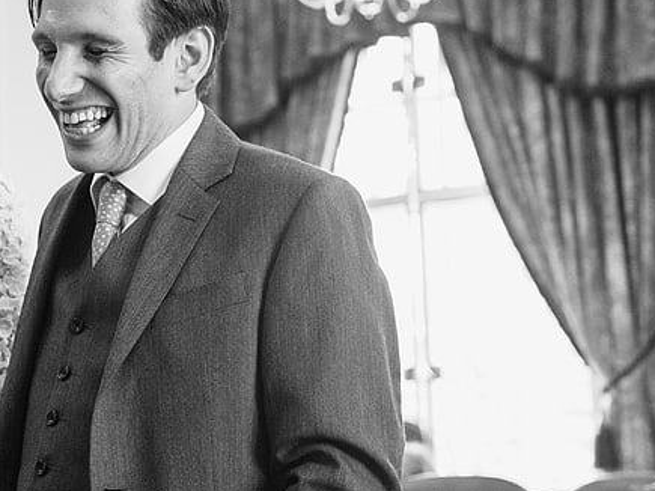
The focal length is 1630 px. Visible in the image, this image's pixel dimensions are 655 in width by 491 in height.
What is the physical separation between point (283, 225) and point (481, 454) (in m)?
5.41

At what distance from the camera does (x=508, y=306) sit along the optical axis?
22.4ft

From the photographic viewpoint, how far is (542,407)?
6688mm

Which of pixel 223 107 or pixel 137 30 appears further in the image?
pixel 223 107

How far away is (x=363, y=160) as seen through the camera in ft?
23.7

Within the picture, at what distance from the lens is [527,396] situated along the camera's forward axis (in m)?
6.72

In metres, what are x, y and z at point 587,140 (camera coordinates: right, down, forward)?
(1.03, -0.42, 6.60)

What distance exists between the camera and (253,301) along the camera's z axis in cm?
146

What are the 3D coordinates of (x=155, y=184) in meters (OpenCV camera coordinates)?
(-0.17, -0.06, 1.56)

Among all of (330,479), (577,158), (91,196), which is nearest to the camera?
(330,479)

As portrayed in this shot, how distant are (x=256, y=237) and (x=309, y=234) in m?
0.05

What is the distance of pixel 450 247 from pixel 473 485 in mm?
4310

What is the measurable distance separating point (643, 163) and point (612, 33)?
0.54 meters

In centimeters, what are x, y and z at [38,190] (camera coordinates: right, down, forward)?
(-116, -22, 647)

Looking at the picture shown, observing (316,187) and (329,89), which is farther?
(329,89)

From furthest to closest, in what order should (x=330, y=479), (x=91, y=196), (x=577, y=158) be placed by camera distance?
1. (x=577, y=158)
2. (x=91, y=196)
3. (x=330, y=479)

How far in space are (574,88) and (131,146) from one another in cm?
519

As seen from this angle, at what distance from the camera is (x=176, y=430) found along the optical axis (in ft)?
4.70

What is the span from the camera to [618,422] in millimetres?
6361

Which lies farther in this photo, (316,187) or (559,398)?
(559,398)

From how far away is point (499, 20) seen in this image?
22.1 feet

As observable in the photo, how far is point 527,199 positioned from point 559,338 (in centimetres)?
58

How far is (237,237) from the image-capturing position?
4.90ft
